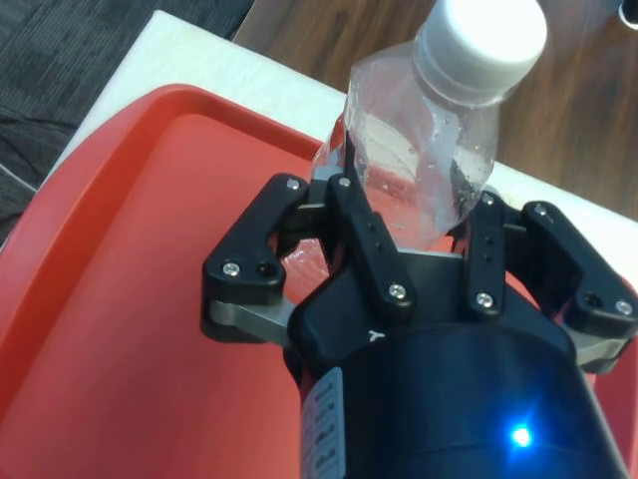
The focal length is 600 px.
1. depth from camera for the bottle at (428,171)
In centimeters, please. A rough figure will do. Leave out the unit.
20
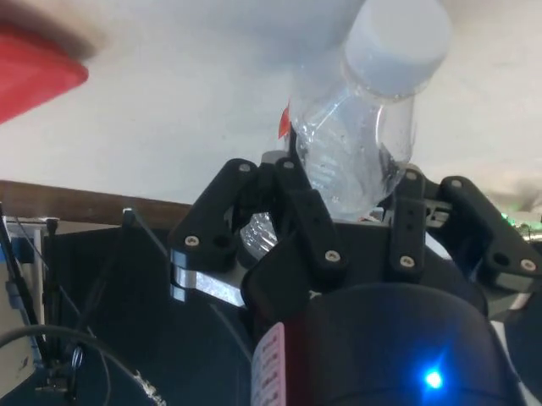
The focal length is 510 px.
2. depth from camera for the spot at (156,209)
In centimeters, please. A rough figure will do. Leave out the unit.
109
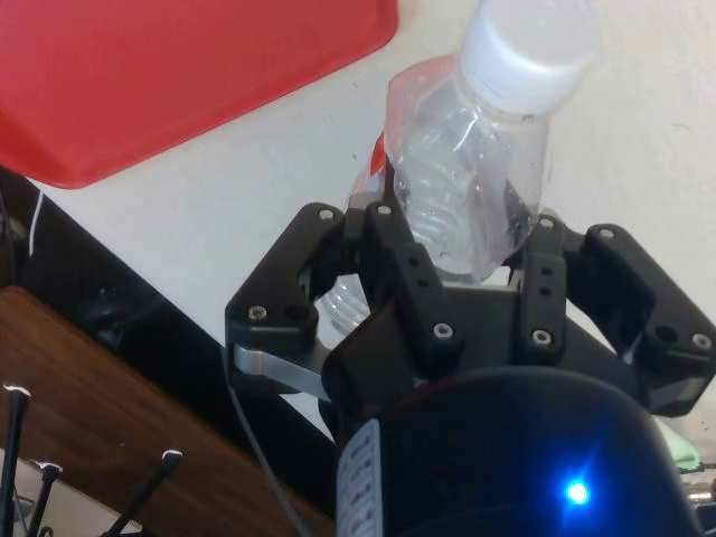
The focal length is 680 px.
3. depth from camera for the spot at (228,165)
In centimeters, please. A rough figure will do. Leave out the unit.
60
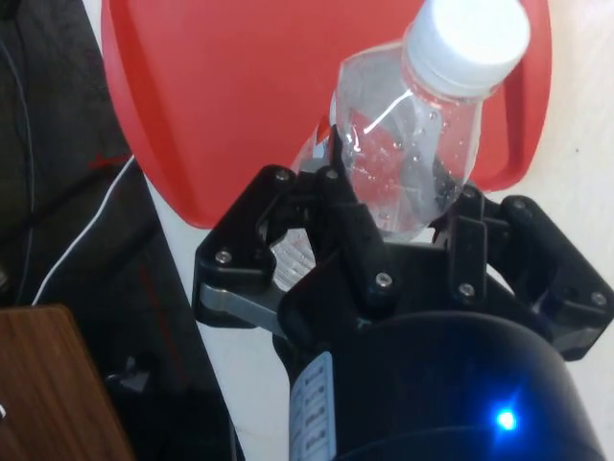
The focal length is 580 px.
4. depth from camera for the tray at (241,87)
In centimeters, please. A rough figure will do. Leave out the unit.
56
